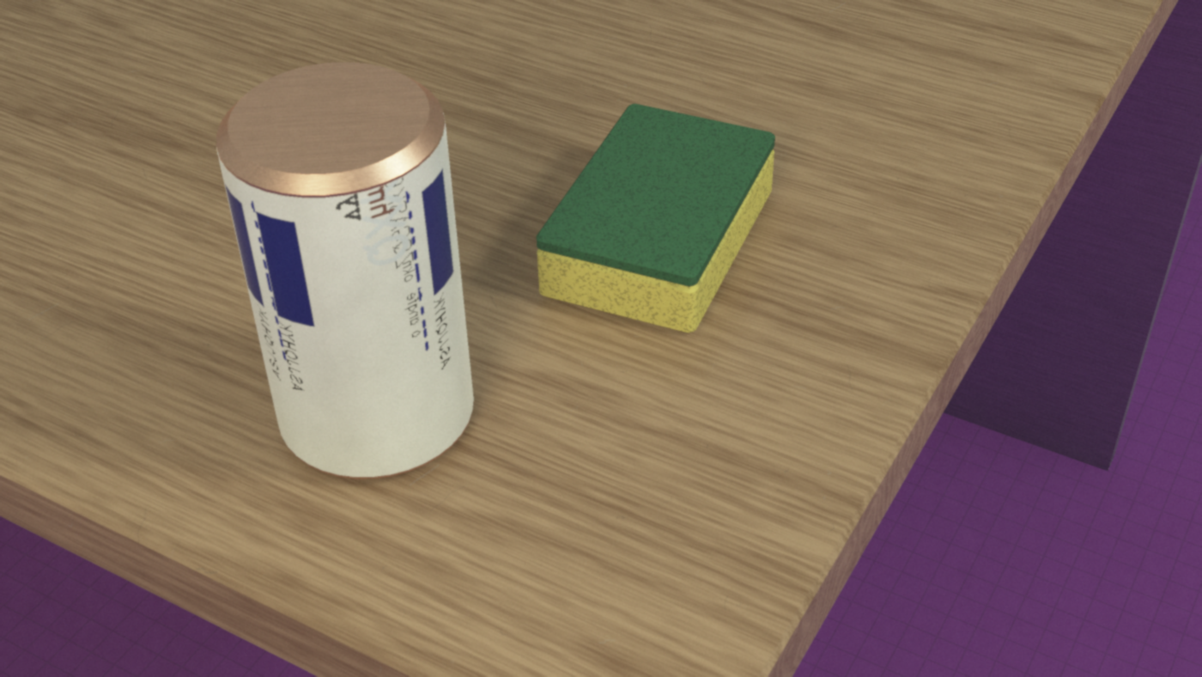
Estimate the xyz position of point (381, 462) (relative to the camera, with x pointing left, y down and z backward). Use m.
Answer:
(0.071, 0.040, -0.493)

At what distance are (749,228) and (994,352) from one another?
768 millimetres

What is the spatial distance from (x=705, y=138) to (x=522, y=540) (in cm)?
19.2

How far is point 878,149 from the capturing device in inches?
25.03

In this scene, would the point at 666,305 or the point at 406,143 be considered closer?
the point at 406,143

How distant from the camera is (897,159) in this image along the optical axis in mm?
631

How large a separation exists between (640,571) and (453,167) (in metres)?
0.23

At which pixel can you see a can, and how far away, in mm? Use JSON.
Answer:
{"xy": [351, 265], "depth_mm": 438}

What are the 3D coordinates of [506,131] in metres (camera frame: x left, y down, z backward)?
(0.040, -0.088, -0.651)

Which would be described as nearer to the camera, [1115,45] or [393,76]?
[393,76]

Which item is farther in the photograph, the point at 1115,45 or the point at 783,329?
the point at 1115,45

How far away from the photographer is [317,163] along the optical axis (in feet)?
1.40

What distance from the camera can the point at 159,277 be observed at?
582 mm

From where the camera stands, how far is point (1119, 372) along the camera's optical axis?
1.25 metres

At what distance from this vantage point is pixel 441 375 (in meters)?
0.48

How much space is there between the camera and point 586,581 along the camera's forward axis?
469 mm

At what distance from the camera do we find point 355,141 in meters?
0.43

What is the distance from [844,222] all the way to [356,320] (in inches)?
8.92
